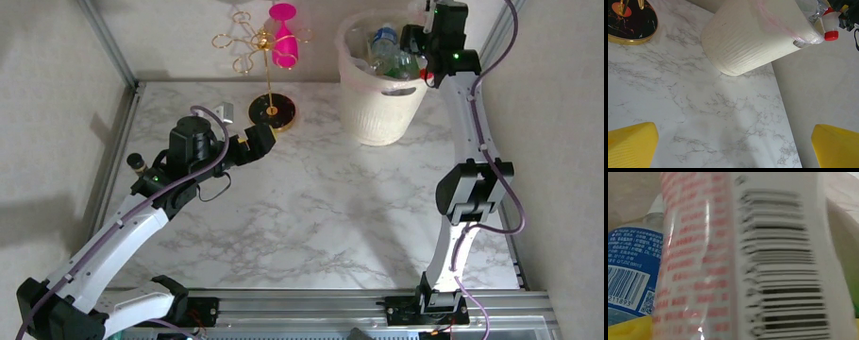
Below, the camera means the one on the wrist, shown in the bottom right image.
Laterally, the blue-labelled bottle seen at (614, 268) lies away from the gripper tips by 72mm to the left.
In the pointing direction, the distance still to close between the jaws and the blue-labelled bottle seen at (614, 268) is 57mm.
